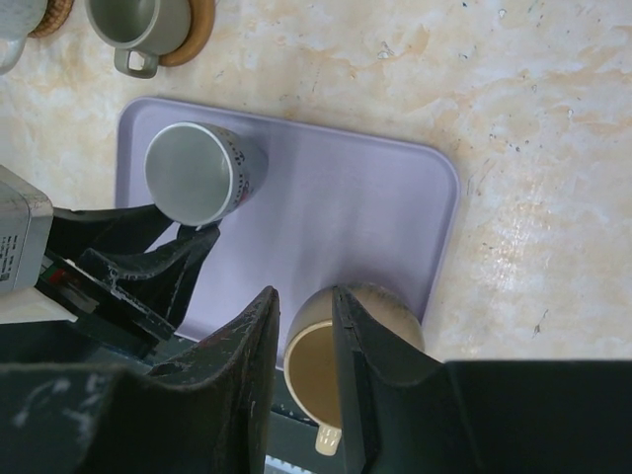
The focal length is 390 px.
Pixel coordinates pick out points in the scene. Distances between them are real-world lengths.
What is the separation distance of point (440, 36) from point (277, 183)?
16.8 cm

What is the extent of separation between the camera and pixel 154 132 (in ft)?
1.17

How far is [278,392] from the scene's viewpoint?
376 millimetres

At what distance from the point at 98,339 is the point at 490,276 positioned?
27.3cm

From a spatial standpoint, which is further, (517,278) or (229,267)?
(229,267)

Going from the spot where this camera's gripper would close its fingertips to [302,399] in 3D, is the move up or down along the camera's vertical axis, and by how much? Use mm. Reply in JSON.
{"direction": "down", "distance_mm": 93}

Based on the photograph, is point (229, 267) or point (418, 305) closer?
point (418, 305)

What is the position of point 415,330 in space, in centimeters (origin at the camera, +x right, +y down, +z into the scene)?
(6.8, 6.1, 26.3)

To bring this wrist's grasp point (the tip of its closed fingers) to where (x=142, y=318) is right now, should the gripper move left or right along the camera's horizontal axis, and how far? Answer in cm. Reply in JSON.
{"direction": "left", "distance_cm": 9.4}

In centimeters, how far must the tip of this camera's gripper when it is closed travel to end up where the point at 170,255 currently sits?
12.1

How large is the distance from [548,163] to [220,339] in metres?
0.28

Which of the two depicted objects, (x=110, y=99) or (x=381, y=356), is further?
(x=110, y=99)

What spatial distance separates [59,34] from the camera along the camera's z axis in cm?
36.4

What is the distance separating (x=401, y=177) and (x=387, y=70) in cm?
8.1

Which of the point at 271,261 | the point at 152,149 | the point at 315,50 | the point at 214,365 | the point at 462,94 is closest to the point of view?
the point at 214,365

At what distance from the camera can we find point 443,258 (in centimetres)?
30.2

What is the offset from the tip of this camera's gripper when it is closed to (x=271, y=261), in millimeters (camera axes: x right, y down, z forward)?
(-37, -1, 202)

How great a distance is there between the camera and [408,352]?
3.31 inches

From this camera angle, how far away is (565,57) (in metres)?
0.26

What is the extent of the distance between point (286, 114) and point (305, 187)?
0.204 feet

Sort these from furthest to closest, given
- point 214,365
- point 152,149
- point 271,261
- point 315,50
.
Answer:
point 271,261
point 315,50
point 152,149
point 214,365

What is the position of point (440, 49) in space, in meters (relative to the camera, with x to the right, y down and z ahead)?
(0.091, -0.139, 0.280)

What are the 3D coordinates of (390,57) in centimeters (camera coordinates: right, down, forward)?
(5.6, -13.8, 29.0)

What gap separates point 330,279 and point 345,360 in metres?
0.24

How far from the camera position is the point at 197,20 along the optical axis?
0.32 m

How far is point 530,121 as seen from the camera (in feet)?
0.90

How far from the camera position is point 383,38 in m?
0.29
